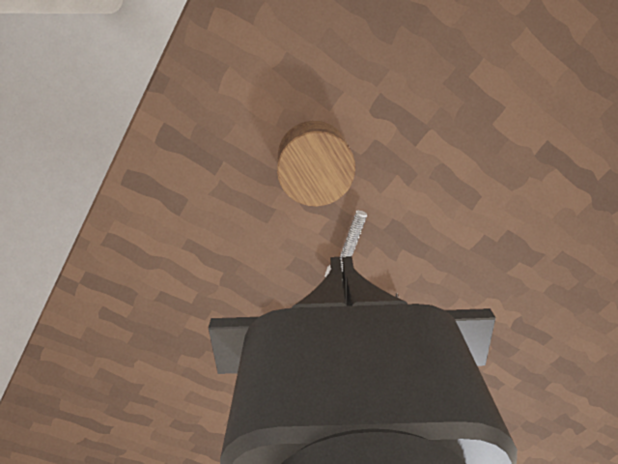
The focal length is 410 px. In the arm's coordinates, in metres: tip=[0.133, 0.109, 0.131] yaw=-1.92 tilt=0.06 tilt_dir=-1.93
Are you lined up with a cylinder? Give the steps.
Cylinder: pixel (315, 163)
Spot straight below the gripper: (323, 195)
Error right in the picture: about -0.006 m
Error up in the picture: about 0.032 m
Picture right, in the arm's axes = (cos(yaw), sin(yaw)) = (cos(-1.92), sin(-1.92)) = (-0.342, -0.940)
Picture up, in the arm's axes = (-sin(yaw), cos(yaw)) = (0.940, -0.342)
Move = error right * picture right + error up * picture up = -0.006 * (-0.342, -0.940) + 0.032 * (0.940, -0.342) = (0.032, -0.005) m
Target = tip + move = (0.133, 0.109) + (0.032, -0.005) = (0.165, 0.104) m
Distance to move = sqrt(0.032^2 + (-0.005)^2) = 0.032 m
Lined up (within 0.02 m)? 0.032 >= 0.02, so no
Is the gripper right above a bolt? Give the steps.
Bolt: pixel (352, 236)
Spot straight below the gripper: (323, 195)
Error right in the picture: about 0.018 m
Error up in the picture: about -0.025 m
Picture right, in the arm's axes = (cos(yaw), sin(yaw)) = (cos(-1.92), sin(-1.92)) = (-0.342, -0.940)
Picture up, in the arm's axes = (-sin(yaw), cos(yaw)) = (0.940, -0.342)
Move = error right * picture right + error up * picture up = 0.018 * (-0.342, -0.940) + (-0.025) * (0.940, -0.342) = (-0.030, -0.008) m
Target = tip + move = (0.133, 0.109) + (-0.030, -0.008) = (0.103, 0.101) m
Distance to move = sqrt((-0.030)^2 + (-0.008)^2) = 0.031 m
Lined up (within 0.02 m)? 0.031 >= 0.02, so no
